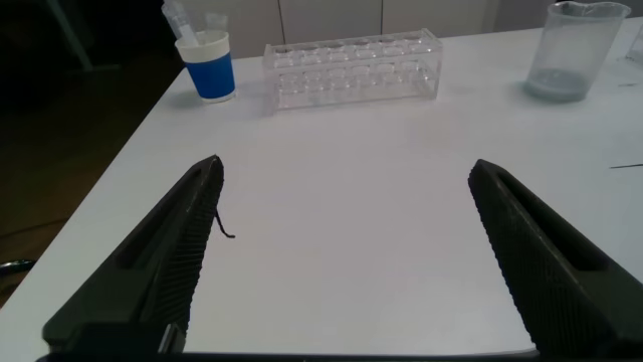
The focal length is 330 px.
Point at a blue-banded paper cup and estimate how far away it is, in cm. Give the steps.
Position in the image: (206, 58)
Endpoints: (203, 45), (218, 101)
Apparent span = √((218 − 203)² + (101 − 45)²) = 58 px
Physical span ≈ 8.6 cm
Distance = focal length × physical span ÷ apparent span = 330 × 8.6 ÷ 58 = 48.9 cm
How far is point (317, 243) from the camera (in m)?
0.282
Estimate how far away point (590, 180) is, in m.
0.311
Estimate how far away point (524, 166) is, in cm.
33.5
